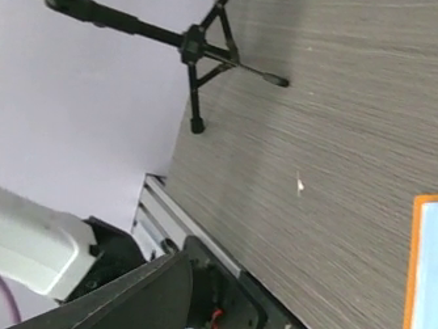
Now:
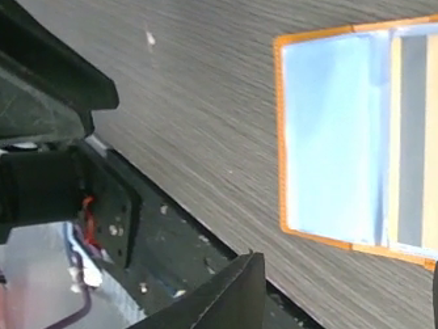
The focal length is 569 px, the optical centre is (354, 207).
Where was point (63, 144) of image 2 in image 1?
[201, 262]
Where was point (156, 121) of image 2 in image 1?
[294, 251]
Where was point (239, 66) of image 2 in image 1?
[378, 214]
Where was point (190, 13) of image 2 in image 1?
[340, 170]
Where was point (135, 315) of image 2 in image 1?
out of view
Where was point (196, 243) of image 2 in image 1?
out of view
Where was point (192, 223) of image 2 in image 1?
out of view
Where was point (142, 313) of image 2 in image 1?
out of view
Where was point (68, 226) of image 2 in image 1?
out of view
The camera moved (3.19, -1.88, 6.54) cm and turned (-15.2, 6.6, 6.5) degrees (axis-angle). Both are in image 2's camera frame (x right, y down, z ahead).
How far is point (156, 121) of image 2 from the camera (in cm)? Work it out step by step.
Same point in image 1: (294, 251)
Lens distortion: small
Without the rotation = (294, 251) rotated by (15.2, -6.6, -6.5) degrees = (222, 109)
Shift in x = 222 − 156 = 66 px
Pixels from centre = 222 − 354 = -132 px
Depth = (focal length × move right − pixels from centre × move ahead) / shift = (569 × 3.19 − (-132) × 6.54) / 66 = (1815.11 − (-863.28)) / 66 = 2678.39 / 66 = 40.6 cm
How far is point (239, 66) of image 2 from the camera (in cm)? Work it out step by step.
Same point in image 1: (378, 214)
Lens distortion: small
Without the rotation = (378, 214) rotated by (15.2, -6.6, -6.5) degrees = (304, 61)
Shift in x = 304 − 239 = 65 px
Pixels from centre = 304 − 354 = -50 px
Depth = (focal length × move right − pixels from centre × move ahead) / shift = (569 × 3.19 − (-50) × 6.54) / 65 = (1815.11 − (-327)) / 65 = 2142.11 / 65 = 33.0 cm
